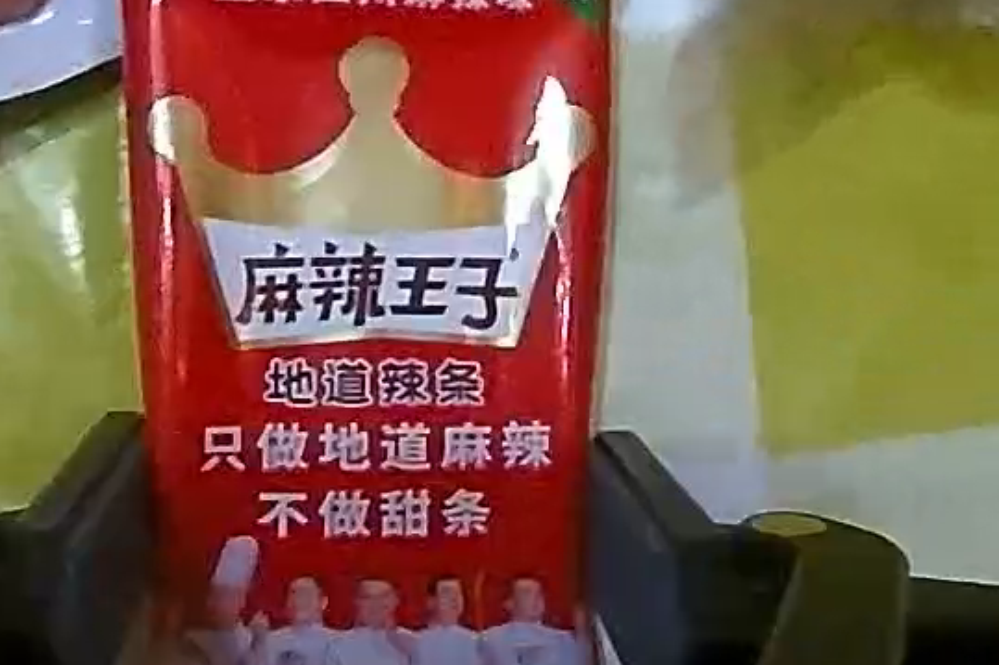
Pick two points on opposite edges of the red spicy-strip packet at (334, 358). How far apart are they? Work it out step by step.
Real size ≈ 4.7 cm
Edges: (139, 357), (600, 360)
Size in pixels = √((600 - 139)² + (360 - 357)²) = 461 px
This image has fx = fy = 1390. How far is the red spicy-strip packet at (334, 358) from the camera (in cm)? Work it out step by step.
Depth = focal length × real size / size in pixels = 1390 × 4.7 / 461 = 14.2 cm
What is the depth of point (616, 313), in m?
0.164
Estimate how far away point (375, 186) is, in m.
0.139
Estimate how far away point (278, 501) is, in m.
0.136
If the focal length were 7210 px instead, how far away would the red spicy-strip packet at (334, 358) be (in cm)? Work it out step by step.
Depth = focal length × real size / size in pixels = 7210 × 4.7 / 461 = 73.5 cm
